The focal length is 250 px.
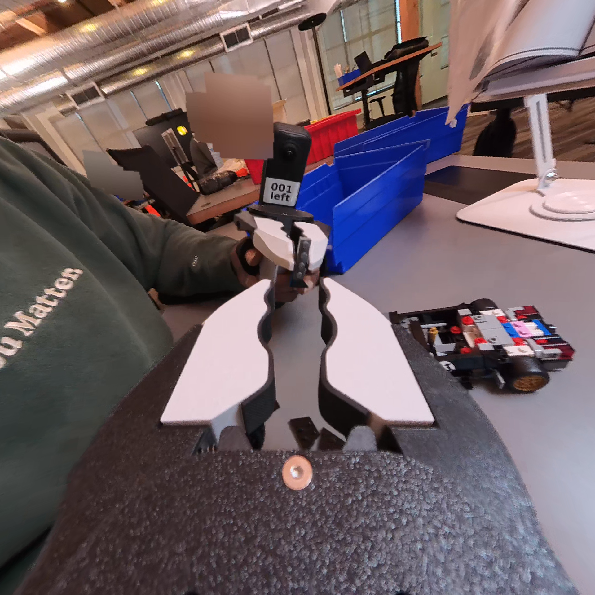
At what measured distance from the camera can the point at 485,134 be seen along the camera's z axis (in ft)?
6.55

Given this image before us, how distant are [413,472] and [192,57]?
7.00 metres

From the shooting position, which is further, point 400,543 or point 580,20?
point 580,20

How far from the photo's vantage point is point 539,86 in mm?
262

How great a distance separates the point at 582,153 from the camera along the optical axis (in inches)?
77.62

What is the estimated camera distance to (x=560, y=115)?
282.4 cm

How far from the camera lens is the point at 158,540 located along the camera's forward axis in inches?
1.62

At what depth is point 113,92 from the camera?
4.93 m

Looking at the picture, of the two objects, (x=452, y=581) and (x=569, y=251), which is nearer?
(x=452, y=581)

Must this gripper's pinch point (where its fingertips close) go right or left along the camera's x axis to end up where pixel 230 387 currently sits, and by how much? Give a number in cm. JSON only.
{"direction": "left", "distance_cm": 1.9}

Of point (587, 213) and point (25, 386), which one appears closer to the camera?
point (25, 386)

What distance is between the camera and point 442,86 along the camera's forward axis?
15.760 feet

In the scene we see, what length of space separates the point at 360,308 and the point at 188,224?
1045 millimetres

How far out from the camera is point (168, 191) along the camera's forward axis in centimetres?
106.9

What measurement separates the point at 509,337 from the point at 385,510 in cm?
19.9

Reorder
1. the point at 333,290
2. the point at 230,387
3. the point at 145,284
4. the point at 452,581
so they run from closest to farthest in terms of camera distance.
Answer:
the point at 452,581 < the point at 230,387 < the point at 333,290 < the point at 145,284

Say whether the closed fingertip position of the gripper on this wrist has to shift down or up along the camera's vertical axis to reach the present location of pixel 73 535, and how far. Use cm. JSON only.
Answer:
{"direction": "down", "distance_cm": 5.1}

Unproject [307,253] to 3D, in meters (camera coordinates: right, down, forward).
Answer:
(0.007, -0.031, 0.178)

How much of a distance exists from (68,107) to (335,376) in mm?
7530

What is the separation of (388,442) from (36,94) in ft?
21.95

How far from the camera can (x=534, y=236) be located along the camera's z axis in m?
0.30

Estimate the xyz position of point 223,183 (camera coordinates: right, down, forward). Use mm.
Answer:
(-301, -465, 1017)

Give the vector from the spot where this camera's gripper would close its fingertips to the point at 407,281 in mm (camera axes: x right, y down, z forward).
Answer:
(137, -12, 167)

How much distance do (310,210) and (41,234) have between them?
42.6 cm

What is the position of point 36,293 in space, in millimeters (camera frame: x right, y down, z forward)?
(-218, -3, 208)

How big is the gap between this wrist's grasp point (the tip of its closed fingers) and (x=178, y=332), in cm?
30.0

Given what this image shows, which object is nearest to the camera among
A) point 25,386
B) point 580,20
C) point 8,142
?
point 25,386
